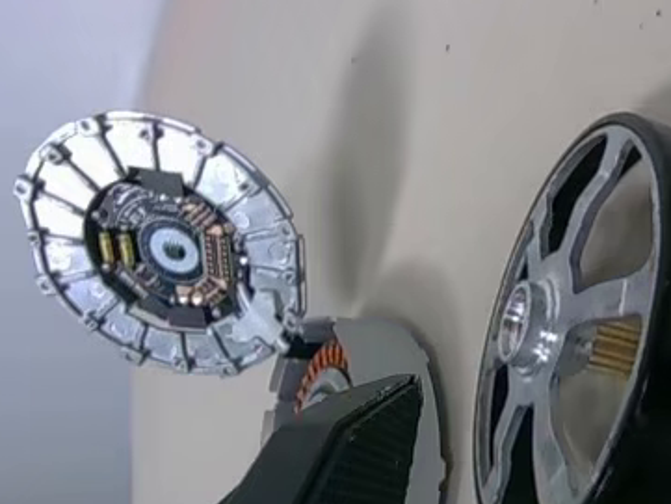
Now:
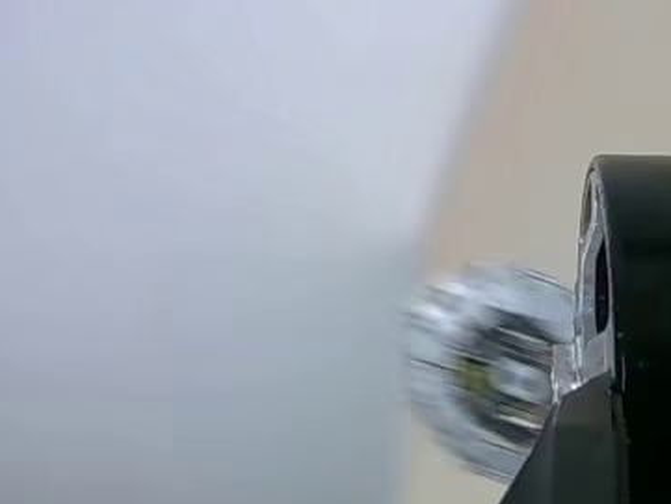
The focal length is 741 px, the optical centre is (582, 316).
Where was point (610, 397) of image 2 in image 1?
on the gripper
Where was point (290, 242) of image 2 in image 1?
out of view
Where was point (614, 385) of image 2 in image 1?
on the gripper
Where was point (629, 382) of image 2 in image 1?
on the gripper
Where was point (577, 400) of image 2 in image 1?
on the gripper
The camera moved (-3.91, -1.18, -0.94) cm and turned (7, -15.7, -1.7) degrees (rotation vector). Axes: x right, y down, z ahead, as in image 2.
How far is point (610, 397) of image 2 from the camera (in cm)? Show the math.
Match in image 1: it moves with the camera, so can't triangulate
Depth ≈ 8.2 cm
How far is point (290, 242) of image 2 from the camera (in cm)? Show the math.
Match in image 1: out of view, so can't triangulate
Depth ≈ 85.1 cm
